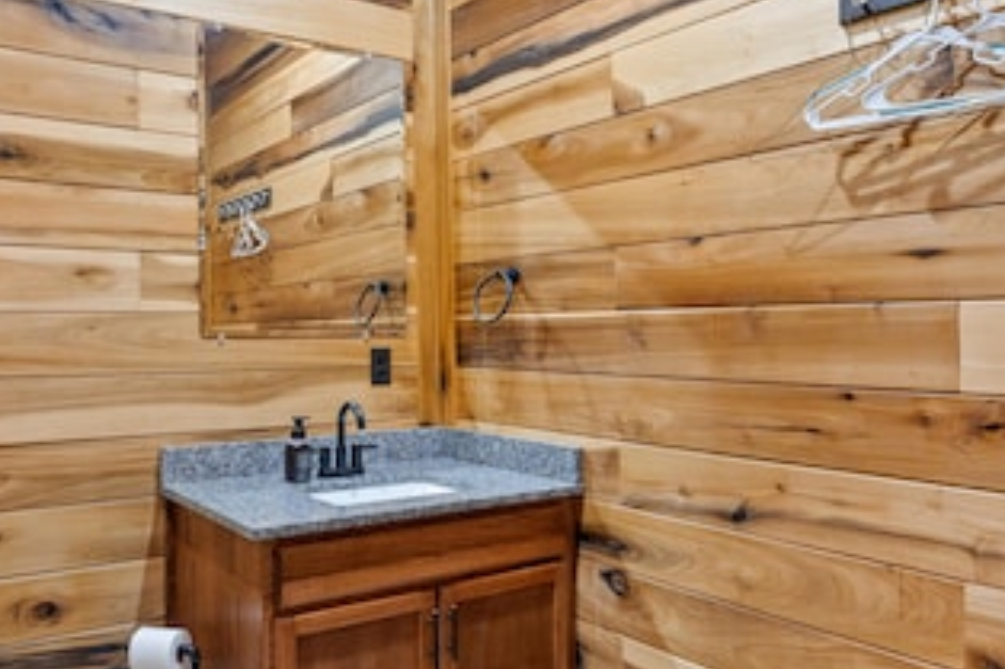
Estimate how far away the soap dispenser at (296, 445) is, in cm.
242.0
